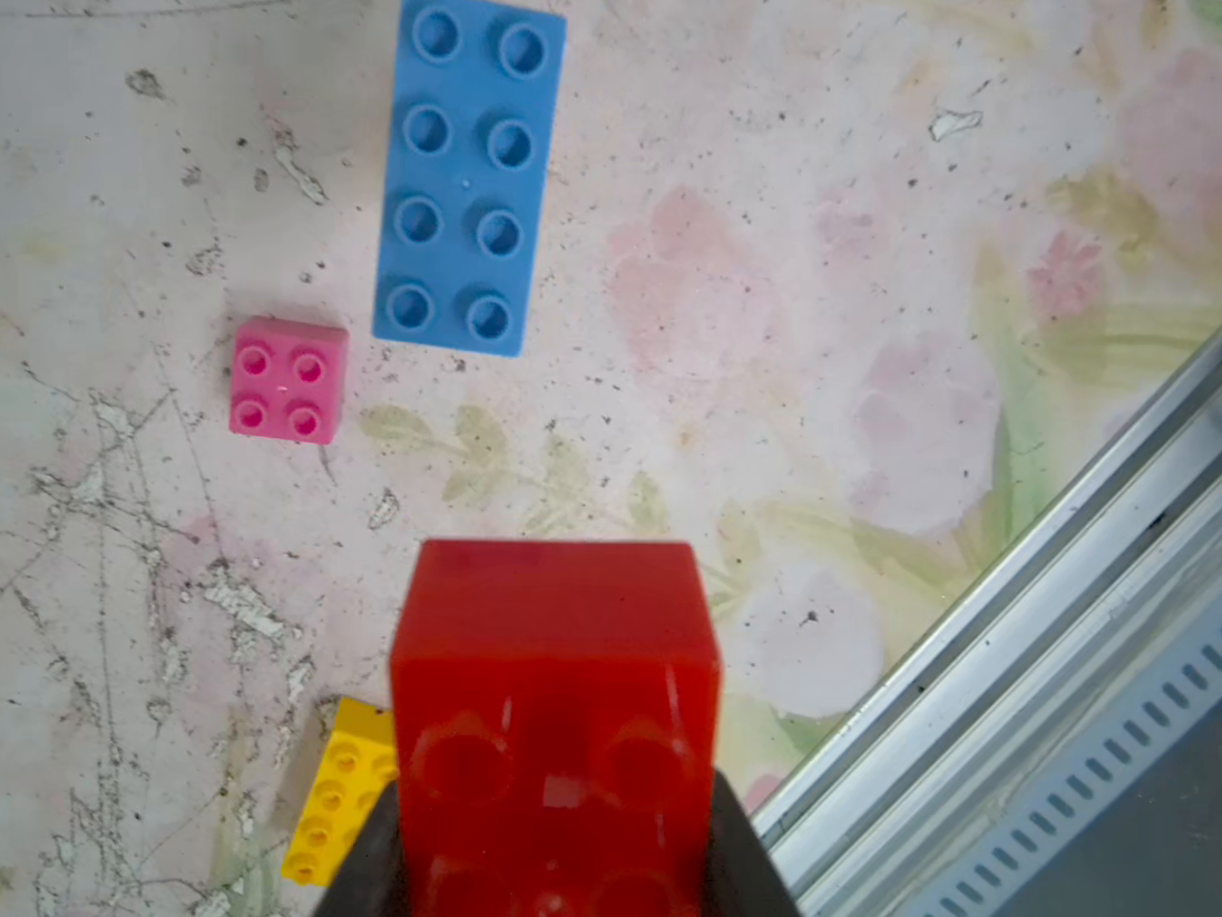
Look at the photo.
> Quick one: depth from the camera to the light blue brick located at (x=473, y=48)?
14.3 cm
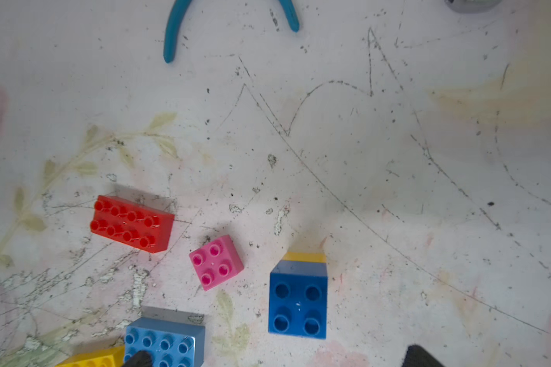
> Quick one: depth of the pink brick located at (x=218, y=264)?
20.9 cm
